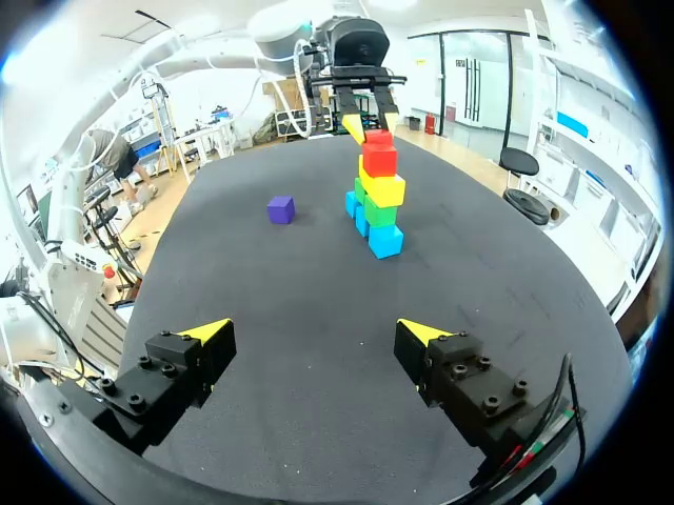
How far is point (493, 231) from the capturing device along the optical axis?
275 mm

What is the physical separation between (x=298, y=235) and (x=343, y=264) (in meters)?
0.083

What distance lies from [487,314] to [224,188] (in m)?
0.519

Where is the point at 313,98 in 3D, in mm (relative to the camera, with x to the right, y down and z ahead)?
(-108, -1669, 2132)

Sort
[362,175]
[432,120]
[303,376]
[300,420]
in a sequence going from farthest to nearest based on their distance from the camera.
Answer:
[432,120] → [362,175] → [303,376] → [300,420]

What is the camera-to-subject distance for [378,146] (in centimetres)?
21.9

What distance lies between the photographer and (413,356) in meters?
0.080

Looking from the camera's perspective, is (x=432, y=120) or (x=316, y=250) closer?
(x=316, y=250)

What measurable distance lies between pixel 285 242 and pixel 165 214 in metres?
2.490

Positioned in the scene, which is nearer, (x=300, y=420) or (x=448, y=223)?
(x=300, y=420)

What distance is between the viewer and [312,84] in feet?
0.773

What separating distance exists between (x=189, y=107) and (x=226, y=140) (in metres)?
1.446

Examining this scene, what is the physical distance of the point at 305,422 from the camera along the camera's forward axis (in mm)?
127

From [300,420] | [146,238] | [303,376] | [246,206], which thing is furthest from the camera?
[146,238]

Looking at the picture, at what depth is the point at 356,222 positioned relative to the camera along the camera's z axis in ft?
0.994

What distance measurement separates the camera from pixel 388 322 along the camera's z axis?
0.627 feet

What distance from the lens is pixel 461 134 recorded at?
3255 millimetres

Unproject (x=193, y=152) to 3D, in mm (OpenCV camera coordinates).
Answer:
(-1975, -1421, 2765)

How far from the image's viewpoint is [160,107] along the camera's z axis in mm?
2614

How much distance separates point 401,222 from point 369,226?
0.062 m

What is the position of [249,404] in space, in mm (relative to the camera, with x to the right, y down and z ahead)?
(-60, 129, 138)

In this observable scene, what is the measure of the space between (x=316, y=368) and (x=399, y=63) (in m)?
5.362

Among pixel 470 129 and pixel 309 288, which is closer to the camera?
pixel 309 288
